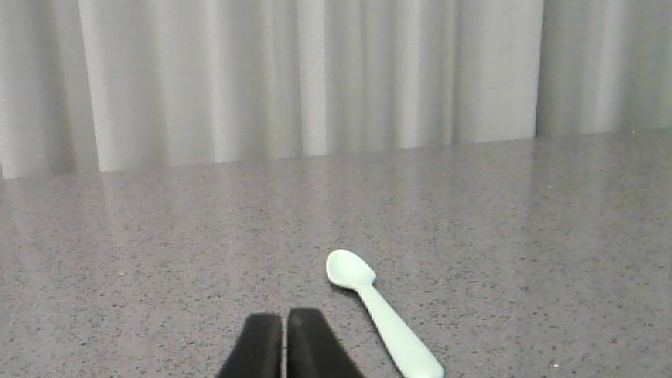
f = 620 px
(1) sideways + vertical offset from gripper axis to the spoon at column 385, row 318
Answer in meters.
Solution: In the tool frame, pointing the fingers straight at the spoon at column 385, row 318 calls for a shift of 0.066 meters right and 0.135 meters down.
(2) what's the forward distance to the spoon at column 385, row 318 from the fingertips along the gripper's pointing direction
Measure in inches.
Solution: The axial distance from the jaws to the spoon at column 385, row 318 is 8.6 inches.
